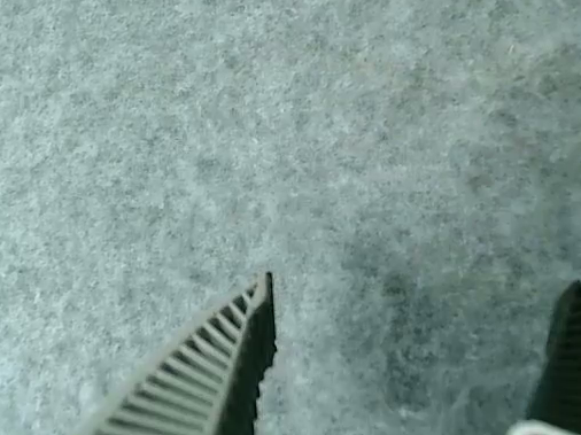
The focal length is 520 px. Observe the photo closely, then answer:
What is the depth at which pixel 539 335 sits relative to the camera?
0.138 metres

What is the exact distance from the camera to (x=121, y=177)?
0.176 meters

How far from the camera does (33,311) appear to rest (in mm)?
175

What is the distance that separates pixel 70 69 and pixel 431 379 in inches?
6.26

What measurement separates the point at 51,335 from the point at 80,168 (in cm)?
5.6

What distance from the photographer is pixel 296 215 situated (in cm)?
15.9

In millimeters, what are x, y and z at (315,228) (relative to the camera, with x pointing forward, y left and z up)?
(157, -7, -3)

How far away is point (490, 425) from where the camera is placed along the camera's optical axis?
138 mm

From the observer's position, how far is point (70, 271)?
17.5 cm

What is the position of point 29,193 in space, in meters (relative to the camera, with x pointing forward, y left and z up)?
(0.183, 0.089, 0.008)

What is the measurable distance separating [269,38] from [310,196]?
0.182 feet

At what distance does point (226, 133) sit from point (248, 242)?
0.037 metres

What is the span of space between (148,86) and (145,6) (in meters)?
0.031

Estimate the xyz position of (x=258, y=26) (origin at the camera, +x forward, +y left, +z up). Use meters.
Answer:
(0.173, 0.010, 0.063)

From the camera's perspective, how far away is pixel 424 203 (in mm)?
150

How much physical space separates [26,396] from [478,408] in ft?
0.451

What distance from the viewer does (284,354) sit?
0.154 metres

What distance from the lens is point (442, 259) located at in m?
0.147
